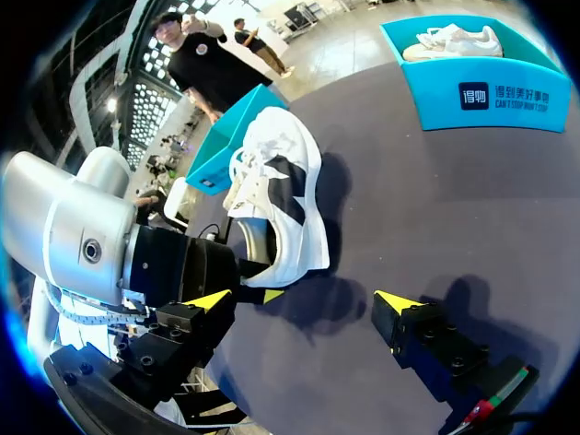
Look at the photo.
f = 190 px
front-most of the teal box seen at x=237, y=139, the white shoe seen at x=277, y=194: the white shoe
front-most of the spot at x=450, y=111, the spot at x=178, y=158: the spot at x=450, y=111
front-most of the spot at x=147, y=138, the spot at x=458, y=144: the spot at x=458, y=144
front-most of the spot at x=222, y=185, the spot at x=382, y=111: the spot at x=382, y=111
